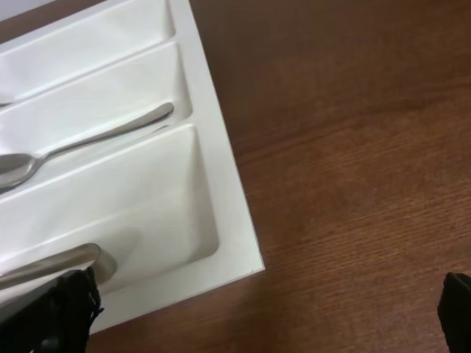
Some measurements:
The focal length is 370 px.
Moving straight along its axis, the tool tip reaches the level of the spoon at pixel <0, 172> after 20 centimeters.
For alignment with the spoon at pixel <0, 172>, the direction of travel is left.
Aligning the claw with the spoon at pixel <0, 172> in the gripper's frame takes 22 centimeters left and 7 centimeters down.
